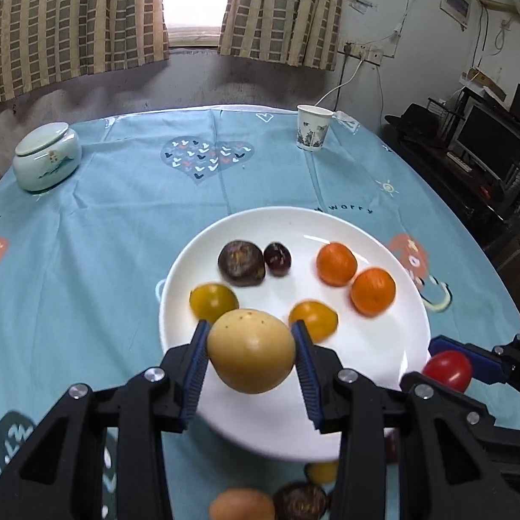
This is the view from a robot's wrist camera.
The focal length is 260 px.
If the robot picked up the white plate near [370, 351] and set it down at the pale tan fruit near [250, 351], would the object move farther from the camera or closer to the camera? closer
Is the pale tan fruit near [250, 351] too wide to grasp if the fingers open to 16 millimetres? yep
I need the pale tan fruit near [250, 351] at the white plate near [370, 351]. Do I move it left or right in the picture? right
